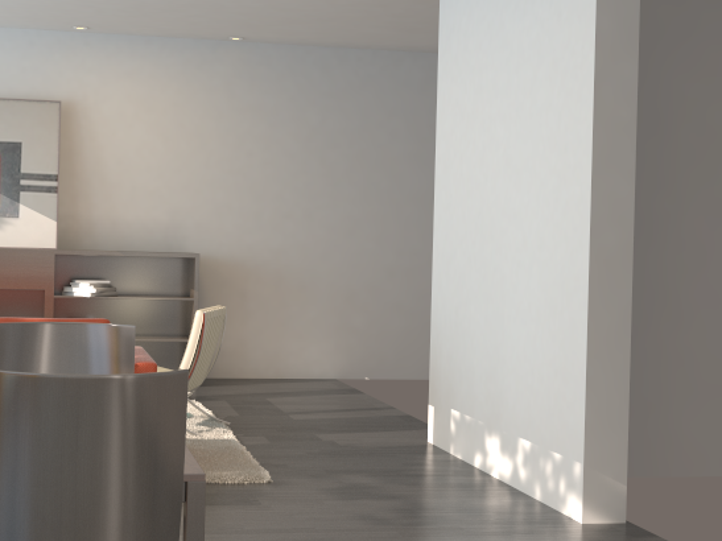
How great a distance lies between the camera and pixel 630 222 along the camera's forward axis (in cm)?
559

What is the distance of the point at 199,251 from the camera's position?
35.4 feet

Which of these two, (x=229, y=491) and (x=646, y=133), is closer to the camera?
(x=229, y=491)

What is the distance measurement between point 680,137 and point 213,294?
17.1 feet

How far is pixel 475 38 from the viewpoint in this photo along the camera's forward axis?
23.0 feet

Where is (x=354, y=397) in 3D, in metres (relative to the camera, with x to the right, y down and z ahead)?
(-0.06, 1.06, 9.82)

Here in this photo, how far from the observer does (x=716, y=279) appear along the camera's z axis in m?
6.89

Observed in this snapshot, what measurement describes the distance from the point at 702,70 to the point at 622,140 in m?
1.55

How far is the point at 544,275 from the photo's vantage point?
6016 mm

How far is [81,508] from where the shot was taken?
248 cm

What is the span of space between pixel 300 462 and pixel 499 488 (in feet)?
3.91

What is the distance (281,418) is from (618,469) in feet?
11.0

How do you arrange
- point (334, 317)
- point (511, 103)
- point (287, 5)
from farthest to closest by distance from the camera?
point (334, 317), point (287, 5), point (511, 103)

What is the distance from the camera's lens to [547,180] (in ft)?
19.7

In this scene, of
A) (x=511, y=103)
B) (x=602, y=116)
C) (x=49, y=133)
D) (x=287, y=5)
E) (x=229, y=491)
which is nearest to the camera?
(x=602, y=116)

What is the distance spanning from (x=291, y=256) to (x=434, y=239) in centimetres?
353

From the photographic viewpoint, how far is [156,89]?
10644mm

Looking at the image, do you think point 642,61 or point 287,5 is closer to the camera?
point 642,61

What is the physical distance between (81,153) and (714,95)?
5824mm

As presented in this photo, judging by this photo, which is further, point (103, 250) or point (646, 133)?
point (103, 250)

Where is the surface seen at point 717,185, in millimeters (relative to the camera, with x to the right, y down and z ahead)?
(2026, -489, 6871)

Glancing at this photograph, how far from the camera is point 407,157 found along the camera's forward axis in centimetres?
1128

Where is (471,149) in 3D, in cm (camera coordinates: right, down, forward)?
(66, -72, 705)
